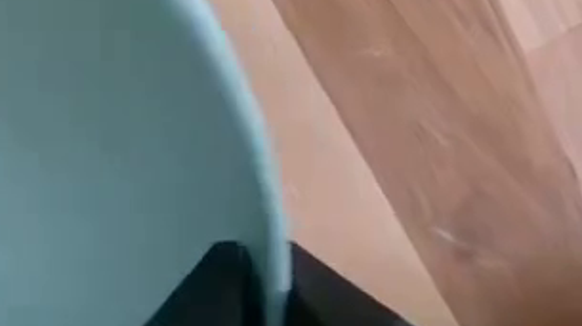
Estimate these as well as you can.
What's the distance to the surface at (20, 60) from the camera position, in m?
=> 0.13 metres
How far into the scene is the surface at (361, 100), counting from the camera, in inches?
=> 6 inches
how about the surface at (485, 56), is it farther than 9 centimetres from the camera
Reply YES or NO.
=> YES
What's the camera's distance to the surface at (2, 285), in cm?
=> 16 centimetres
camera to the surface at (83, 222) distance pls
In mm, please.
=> 146 millimetres
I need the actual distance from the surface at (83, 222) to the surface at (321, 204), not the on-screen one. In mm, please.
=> 64 millimetres
